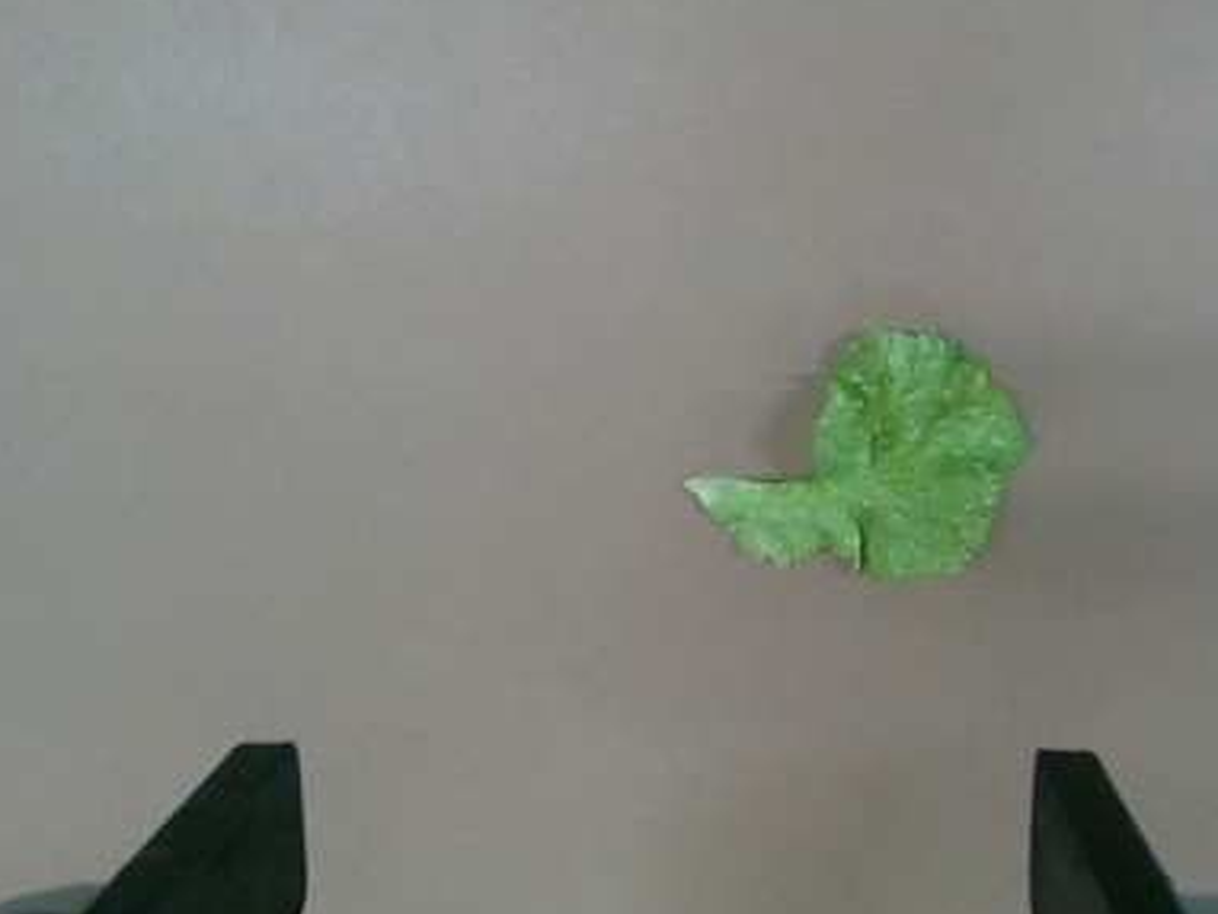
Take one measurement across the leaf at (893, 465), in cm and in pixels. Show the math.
Actual span ≈ 14.2 cm
Edge pixels: (781, 564), (990, 381)
Span in pixels = √((990 − 781)² + (564 − 381)²) = 278 px
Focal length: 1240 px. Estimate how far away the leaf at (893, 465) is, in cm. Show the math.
Depth = focal length × actual span / span in pixels = 1240 × 14.2 / 278 = 63.3 cm
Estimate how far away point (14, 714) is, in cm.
64.7
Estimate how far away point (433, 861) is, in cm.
66.2
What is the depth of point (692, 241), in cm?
62.4
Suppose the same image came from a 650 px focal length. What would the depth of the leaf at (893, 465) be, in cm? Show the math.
Depth = focal length × actual span / span in pixels = 650 × 14.2 / 278 = 33.2 cm
